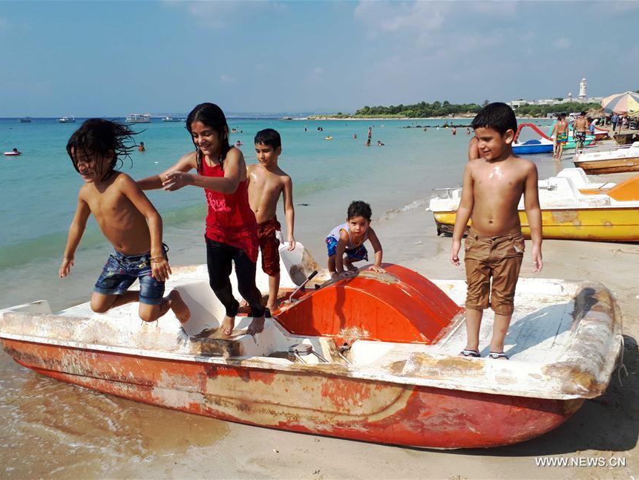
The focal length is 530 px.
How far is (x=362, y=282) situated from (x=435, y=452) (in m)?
1.36

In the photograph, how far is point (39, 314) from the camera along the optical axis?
14.7 ft

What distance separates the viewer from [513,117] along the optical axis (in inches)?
127

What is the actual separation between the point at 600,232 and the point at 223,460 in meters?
7.03

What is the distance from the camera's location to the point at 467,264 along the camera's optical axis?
140 inches

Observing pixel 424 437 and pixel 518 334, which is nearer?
pixel 424 437

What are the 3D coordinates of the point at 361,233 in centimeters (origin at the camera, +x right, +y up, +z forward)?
(36, 5, 459)

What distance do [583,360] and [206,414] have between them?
2542mm

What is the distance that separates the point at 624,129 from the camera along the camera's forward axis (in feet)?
109

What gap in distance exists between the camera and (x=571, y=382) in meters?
2.77

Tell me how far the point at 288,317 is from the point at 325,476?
1414 millimetres

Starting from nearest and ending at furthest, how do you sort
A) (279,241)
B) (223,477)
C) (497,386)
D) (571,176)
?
1. (497,386)
2. (223,477)
3. (279,241)
4. (571,176)

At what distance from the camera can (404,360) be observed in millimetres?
3346

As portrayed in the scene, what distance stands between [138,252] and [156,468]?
1.44m

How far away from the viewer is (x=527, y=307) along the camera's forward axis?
443cm

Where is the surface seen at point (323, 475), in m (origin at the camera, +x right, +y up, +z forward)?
(0.02, -1.45, 3.29)

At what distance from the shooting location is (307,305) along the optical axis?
4328mm

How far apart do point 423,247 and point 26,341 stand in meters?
6.27

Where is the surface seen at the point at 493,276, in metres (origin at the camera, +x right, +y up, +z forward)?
(1.14, -0.24, 3.48)

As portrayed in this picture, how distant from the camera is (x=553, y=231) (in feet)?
28.1

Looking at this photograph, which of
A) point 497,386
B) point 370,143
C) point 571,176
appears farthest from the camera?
point 370,143

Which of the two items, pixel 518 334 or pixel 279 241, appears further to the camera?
pixel 279 241

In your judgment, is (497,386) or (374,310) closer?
(497,386)
